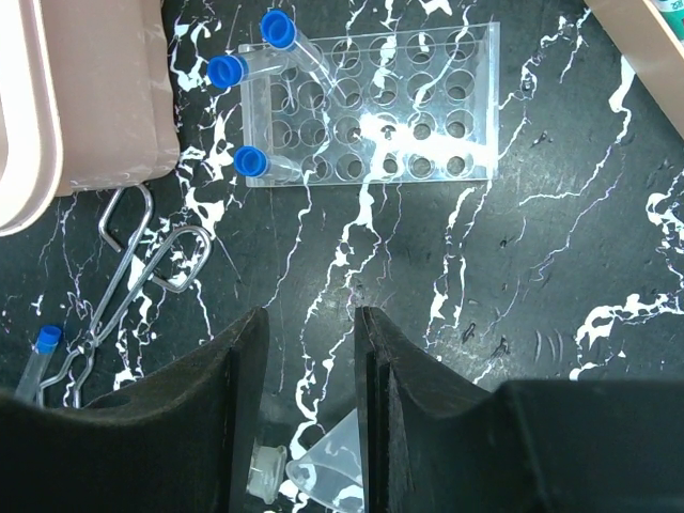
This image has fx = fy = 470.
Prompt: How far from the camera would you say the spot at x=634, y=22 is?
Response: 220mm.

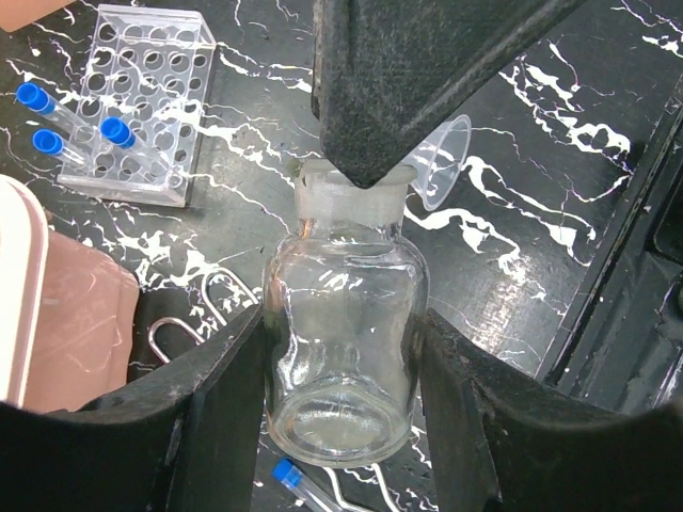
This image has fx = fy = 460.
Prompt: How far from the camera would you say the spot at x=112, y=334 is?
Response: 282mm.

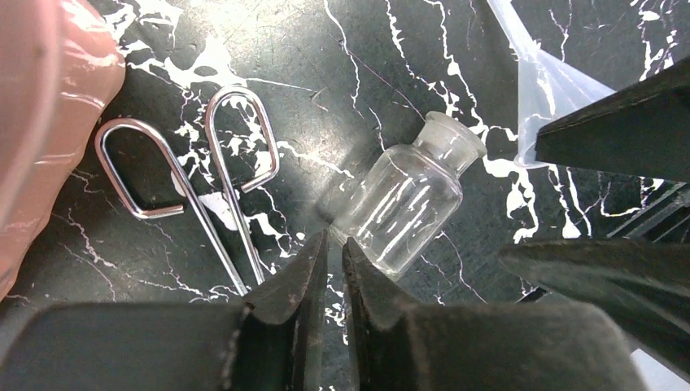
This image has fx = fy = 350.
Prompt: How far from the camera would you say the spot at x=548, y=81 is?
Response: 205mm.

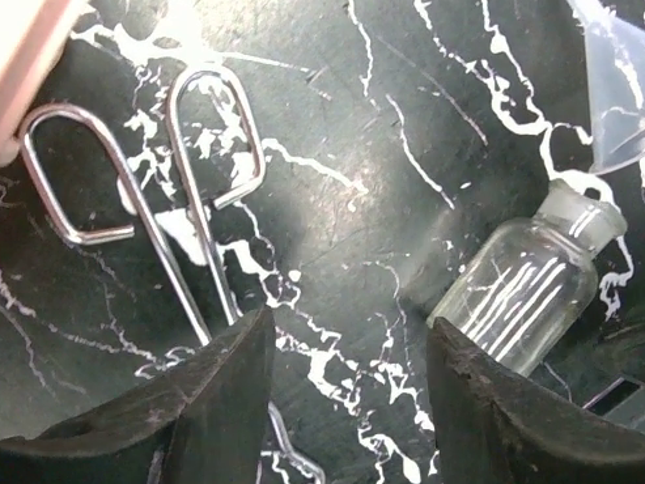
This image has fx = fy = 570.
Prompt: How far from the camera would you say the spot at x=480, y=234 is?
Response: 239mm.

